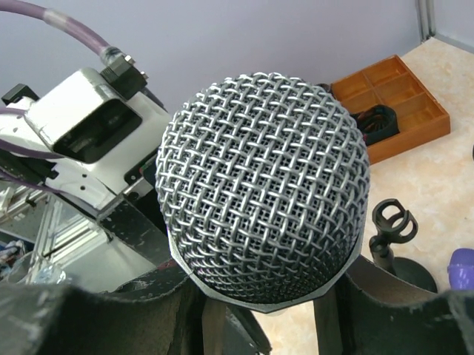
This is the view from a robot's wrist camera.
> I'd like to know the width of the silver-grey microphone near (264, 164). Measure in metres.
0.050 metres
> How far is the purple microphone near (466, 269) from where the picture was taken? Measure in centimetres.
42.2 centimetres
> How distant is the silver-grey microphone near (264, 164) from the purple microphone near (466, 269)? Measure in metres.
0.450 metres
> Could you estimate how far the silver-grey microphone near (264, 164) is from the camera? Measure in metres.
0.070 metres
